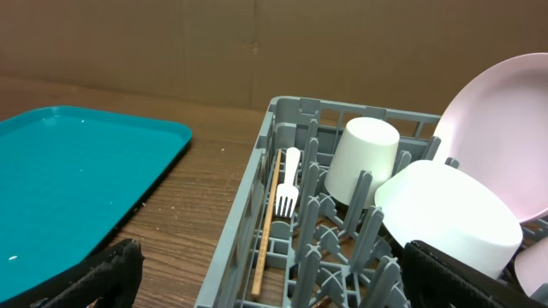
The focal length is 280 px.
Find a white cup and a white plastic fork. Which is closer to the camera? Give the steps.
White cup: at (366, 151), depth ≈ 28.6 cm
White plastic fork: at (286, 191), depth ≈ 32.4 cm
Comparison: 28.6 < 32.4
Closer to the camera: white cup
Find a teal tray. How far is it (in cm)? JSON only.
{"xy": [86, 157], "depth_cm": 40.5}
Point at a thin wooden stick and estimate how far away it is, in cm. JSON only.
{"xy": [259, 268], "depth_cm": 25.0}
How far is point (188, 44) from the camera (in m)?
0.57
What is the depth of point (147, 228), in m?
0.30
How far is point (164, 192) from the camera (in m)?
0.36
